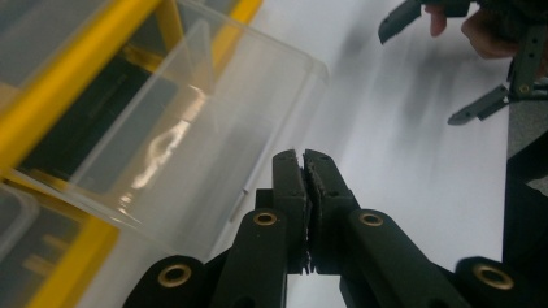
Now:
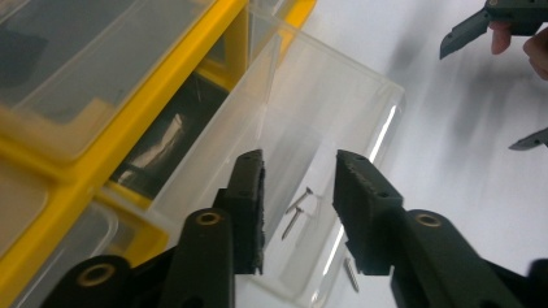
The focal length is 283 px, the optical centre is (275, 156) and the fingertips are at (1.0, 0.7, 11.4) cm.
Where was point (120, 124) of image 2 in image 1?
[24, 105]
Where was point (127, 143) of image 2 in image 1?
[36, 125]
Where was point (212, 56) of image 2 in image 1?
[152, 49]
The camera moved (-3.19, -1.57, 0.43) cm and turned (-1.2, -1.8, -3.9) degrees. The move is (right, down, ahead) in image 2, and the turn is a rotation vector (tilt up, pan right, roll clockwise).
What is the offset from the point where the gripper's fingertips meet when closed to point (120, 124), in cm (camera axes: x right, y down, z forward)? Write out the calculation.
Same point in image 1: (24, 105)
Lens distortion: small
Corrected for the turn = (24, 105) rotated by (1.2, 1.8, 3.9) degrees = (42, 84)
Parallax in x = 42 - 120 = -78 px
Pixels from centre = 42 - 275 = -233 px
Depth = (focal length × move right - pixels from centre × move ahead) / parallax = (283 × (-3.19) - (-233) × 0.43) / (-78) = (-902.77 - (-100.19)) / (-78) = -802.58 / (-78) = 10.3 cm
Right of the camera = (x - centre x) × depth / focal length = (120 - 275) × 10.3 / 283 = -5.6 cm
Down from the camera = (y - centre y) × depth / focal length = (124 - 156) × 10.3 / 283 = -1.2 cm
Offset = (right, down, depth) - fingertips = (-5.6, -1.2, 10.3) - (1.0, 0.7, 11.4) = (-6.6, -1.9, -1.1) cm
Is that point where the fingertips would close? no
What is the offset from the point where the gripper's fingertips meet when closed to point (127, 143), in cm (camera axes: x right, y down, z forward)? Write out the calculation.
Same point in image 1: (36, 125)
Lens distortion: small
Corrected for the turn = (36, 125) rotated by (1.2, 1.8, 3.9) degrees = (53, 104)
Parallax in x = 53 - 127 = -74 px
Pixels from centre = 53 - 275 = -222 px
Depth = (focal length × move right - pixels from centre × move ahead) / parallax = (283 × (-3.19) - (-222) × 0.43) / (-74) = (-902.77 - (-95.46)) / (-74) = -807.31 / (-74) = 10.9 cm
Right of the camera = (x - centre x) × depth / focal length = (127 - 275) × 10.9 / 283 = -5.7 cm
Down from the camera = (y - centre y) × depth / focal length = (143 - 156) × 10.9 / 283 = -0.5 cm
Offset = (right, down, depth) - fingertips = (-5.7, -0.5, 10.9) - (1.0, 0.7, 11.4) = (-6.7, -1.2, -0.5) cm
Is that point where the fingertips would close? no
